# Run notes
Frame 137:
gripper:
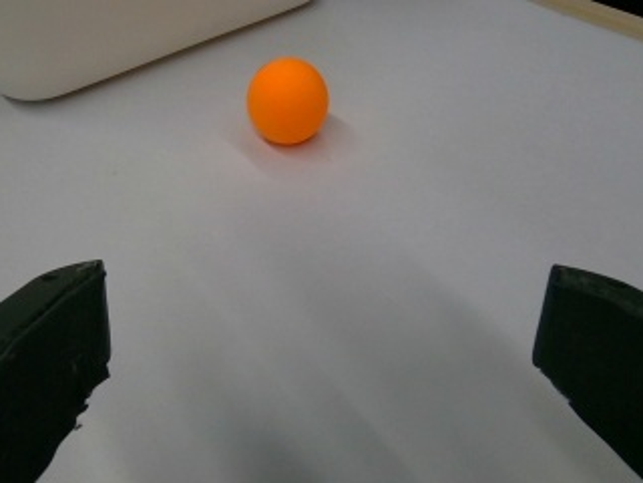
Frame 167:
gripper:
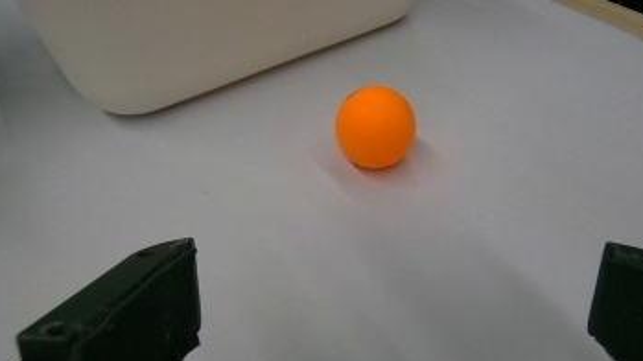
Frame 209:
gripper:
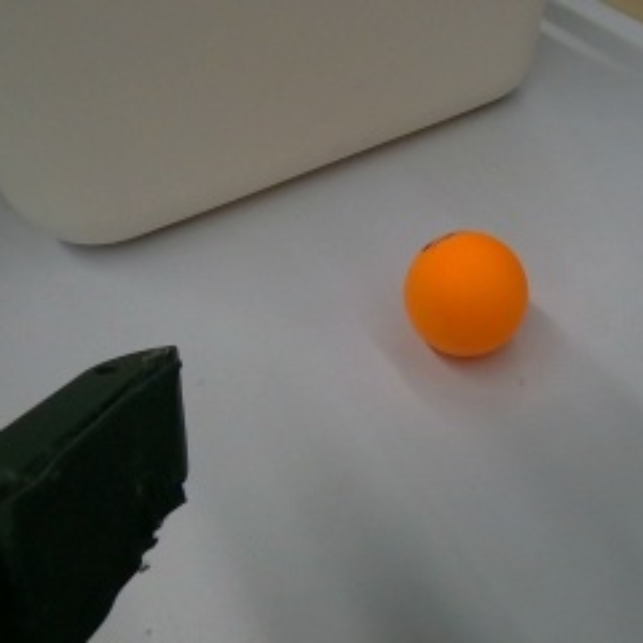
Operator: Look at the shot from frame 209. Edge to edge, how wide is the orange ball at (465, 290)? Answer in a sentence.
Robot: I'd estimate 0.038 metres.
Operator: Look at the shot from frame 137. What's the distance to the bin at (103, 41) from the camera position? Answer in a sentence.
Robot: The camera is 0.238 metres from the bin at (103, 41).
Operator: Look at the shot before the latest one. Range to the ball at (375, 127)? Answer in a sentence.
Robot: Its depth is about 0.185 metres.
